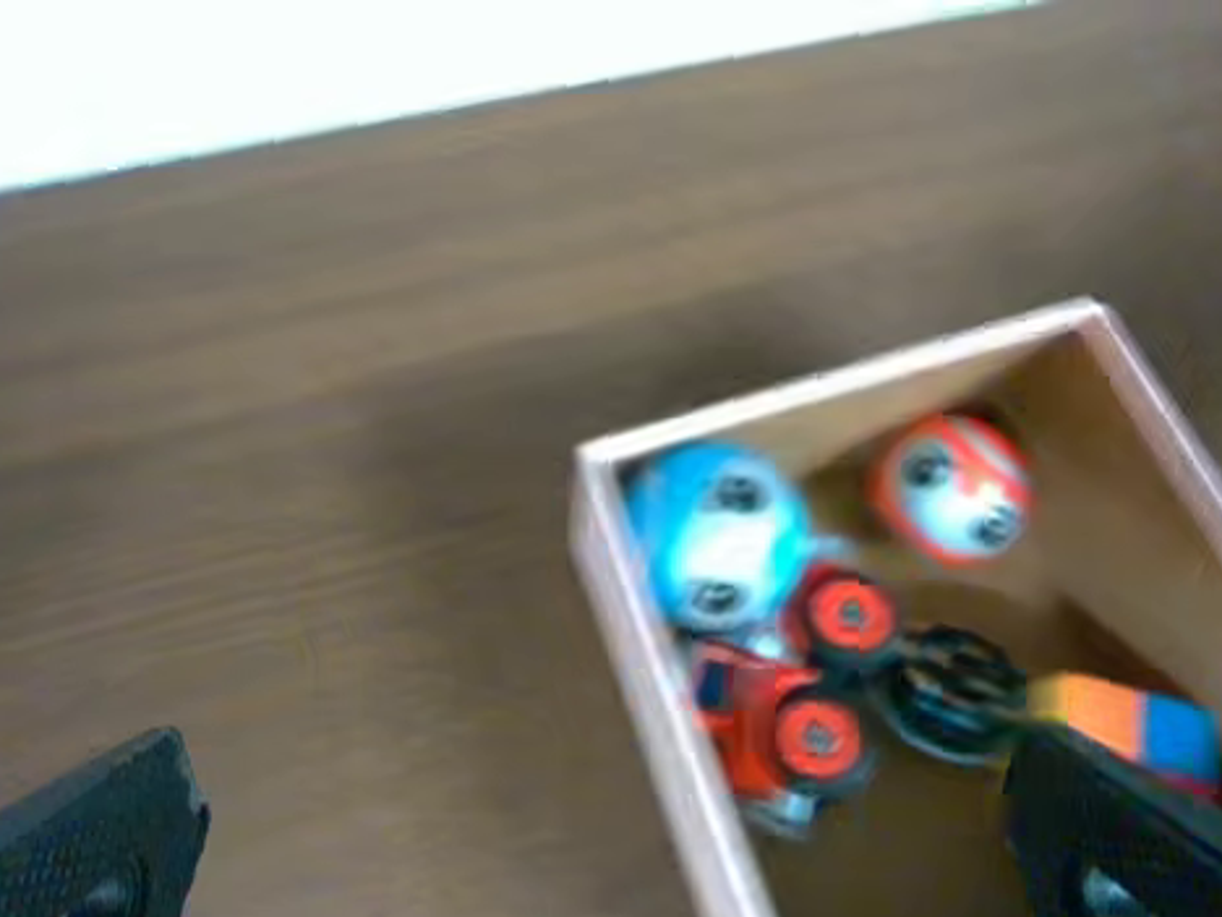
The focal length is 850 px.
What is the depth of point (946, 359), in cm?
28.4
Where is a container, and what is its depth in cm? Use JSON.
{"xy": [1139, 591], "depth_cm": 30.6}
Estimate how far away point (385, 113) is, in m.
0.436
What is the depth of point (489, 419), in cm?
37.5
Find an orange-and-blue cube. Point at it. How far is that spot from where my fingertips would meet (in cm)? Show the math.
Where the fingertips would meet: pixel (603, 773), depth ≈ 9.5 cm
Orange-and-blue cube: pixel (1158, 730), depth ≈ 28.7 cm
Forward = object depth - fingertip depth = 28.7 - 9.5 = 19.2 cm
Right of the fingertips ≈ 18.7 cm
Down from the fingertips ≈ 5.4 cm
Straight-line distance = √(forward² + right² + down²) = √(19.2² + 18.7² + 5.4²) = 27.3 cm
